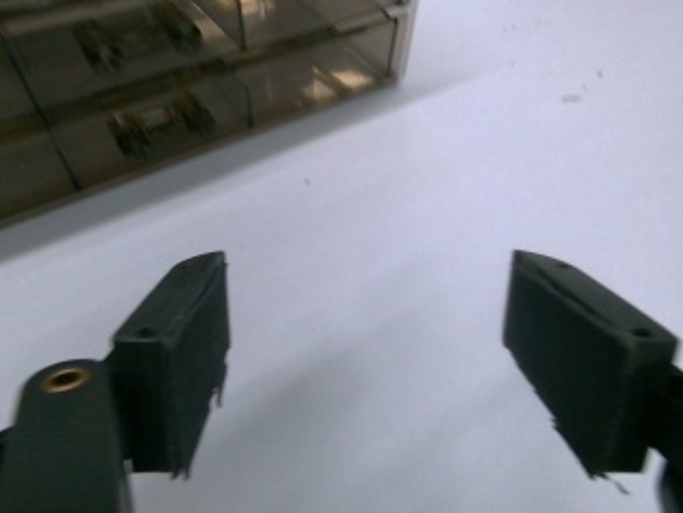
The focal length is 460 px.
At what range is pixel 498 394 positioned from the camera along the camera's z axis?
13.5 centimetres

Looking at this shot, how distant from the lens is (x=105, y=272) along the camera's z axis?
0.489 feet

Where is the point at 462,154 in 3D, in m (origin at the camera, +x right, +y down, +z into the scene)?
(0.050, -0.043, 0.197)

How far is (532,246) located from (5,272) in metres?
0.182

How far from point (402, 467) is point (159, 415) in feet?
0.250

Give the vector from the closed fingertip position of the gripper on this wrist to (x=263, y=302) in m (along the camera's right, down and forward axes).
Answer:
(-0.030, 0.008, 0.034)

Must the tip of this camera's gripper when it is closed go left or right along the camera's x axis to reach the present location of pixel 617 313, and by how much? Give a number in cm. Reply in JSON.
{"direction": "right", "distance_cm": 3.8}

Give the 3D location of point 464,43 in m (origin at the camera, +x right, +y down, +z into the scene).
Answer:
(0.066, -0.116, 0.254)

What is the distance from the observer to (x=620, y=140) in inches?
8.34

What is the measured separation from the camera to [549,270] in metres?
0.089

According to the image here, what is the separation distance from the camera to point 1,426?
0.386 ft

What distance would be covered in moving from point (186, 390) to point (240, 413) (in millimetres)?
59

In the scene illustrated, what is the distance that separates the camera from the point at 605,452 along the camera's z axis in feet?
0.237

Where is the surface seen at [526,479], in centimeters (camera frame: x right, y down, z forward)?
(4.8, 5.8, 12.2)

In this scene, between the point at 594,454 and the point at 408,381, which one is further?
the point at 408,381

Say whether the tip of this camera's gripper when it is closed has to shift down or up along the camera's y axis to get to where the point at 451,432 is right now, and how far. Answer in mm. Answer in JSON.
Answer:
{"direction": "down", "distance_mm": 41}

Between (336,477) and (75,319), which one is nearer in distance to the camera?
(336,477)

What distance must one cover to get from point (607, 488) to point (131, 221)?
0.167m

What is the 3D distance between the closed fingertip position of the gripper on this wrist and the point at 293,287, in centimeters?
4.4

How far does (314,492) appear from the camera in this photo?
0.115m

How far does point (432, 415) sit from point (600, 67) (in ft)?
0.711

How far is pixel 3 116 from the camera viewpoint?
13.2 centimetres

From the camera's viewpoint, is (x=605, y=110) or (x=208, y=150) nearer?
(x=208, y=150)

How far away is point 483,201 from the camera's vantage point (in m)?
0.181

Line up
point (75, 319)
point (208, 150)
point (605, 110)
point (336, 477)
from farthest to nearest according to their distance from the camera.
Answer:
point (605, 110), point (208, 150), point (75, 319), point (336, 477)

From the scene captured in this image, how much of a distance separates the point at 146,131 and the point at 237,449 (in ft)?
0.373

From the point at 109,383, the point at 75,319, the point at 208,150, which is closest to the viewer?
the point at 109,383
